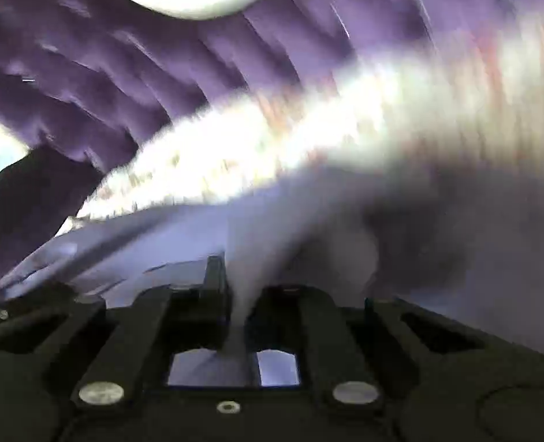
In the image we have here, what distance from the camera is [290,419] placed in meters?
0.056

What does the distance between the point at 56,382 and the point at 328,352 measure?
4.6cm

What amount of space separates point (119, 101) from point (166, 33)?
0.155m

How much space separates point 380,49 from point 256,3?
154mm

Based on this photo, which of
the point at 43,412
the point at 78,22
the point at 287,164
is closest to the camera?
the point at 43,412

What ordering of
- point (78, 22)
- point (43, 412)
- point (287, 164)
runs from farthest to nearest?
point (78, 22) → point (287, 164) → point (43, 412)

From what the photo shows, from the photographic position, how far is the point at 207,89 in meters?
0.590

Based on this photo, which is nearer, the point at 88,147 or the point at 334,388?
the point at 334,388

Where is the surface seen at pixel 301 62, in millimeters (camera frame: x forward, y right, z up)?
(473, 36, 181)

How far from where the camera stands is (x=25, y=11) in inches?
22.83

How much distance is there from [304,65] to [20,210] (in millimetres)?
600

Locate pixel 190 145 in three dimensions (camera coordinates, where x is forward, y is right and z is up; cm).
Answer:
(57.4, -11.1, 10.3)

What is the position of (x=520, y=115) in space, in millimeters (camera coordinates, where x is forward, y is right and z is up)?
(258, 175, 68)

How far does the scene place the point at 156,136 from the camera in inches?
26.23

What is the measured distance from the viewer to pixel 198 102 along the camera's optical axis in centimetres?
61.6

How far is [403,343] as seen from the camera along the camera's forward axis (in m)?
0.074

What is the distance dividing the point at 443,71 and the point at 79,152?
0.621 m

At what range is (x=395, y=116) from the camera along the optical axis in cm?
35.0

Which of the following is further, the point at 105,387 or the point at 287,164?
the point at 287,164

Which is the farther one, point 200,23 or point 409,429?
point 200,23

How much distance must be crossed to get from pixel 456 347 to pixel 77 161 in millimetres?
776

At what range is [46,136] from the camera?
2.318ft

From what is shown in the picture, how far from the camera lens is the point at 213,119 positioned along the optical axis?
22.75 inches
